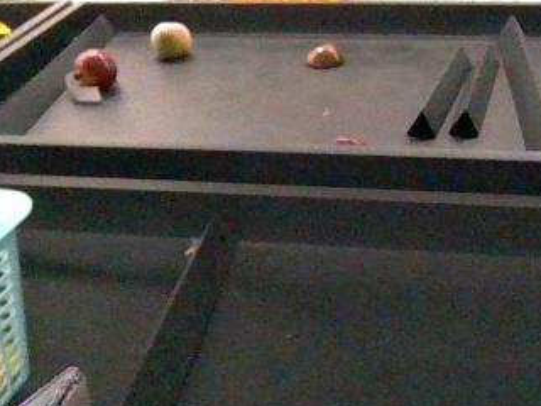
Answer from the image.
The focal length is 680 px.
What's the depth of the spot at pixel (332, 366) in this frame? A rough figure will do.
~655 millimeters.

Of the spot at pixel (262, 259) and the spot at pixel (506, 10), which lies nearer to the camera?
The spot at pixel (262, 259).

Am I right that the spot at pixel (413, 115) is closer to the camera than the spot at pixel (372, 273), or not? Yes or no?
No.

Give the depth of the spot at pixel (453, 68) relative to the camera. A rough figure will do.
~1283 millimeters.

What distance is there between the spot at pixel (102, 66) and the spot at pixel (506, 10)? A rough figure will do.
~874 millimeters.

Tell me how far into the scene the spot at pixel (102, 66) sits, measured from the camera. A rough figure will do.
~1305 millimeters.

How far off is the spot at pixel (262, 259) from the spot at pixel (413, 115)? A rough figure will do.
~484 millimeters.

